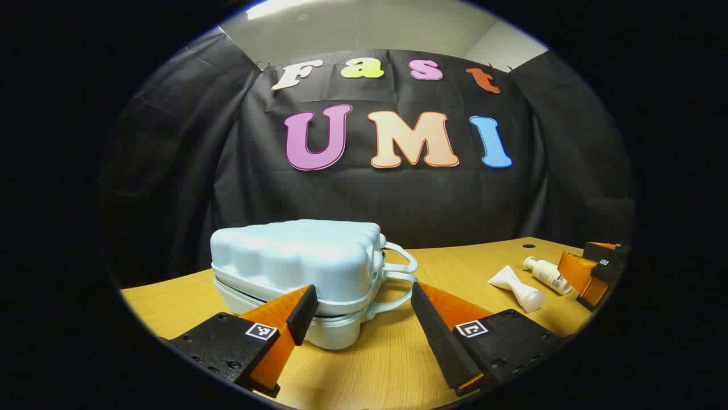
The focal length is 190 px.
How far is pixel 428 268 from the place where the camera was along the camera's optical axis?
0.398m

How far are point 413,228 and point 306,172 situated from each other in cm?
47.0

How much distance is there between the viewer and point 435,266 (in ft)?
1.336

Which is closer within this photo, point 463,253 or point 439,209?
point 463,253

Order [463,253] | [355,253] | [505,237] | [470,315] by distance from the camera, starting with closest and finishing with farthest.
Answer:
[470,315], [355,253], [463,253], [505,237]

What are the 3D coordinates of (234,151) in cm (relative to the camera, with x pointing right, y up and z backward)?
(-63.1, 31.1, -67.9)

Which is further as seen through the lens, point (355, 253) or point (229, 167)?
point (229, 167)

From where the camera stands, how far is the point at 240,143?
2.212ft

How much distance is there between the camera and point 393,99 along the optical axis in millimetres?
642

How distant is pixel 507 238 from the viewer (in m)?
0.603

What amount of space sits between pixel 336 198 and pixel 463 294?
538 millimetres

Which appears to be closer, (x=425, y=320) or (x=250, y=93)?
(x=425, y=320)

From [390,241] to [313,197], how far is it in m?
0.342

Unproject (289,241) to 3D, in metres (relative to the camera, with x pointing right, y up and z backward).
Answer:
(-0.069, -0.035, -0.156)

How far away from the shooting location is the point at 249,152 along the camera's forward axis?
0.670 metres

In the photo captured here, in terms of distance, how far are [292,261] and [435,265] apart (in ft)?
1.246

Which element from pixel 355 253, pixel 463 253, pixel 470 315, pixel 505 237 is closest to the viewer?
pixel 470 315

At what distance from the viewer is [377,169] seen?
64.4cm

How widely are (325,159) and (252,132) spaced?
0.420 meters

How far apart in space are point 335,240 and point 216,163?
0.894m

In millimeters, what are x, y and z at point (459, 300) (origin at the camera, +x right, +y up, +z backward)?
(66, -73, -98)

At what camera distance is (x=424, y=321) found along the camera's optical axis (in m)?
0.097

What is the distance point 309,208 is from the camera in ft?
2.206
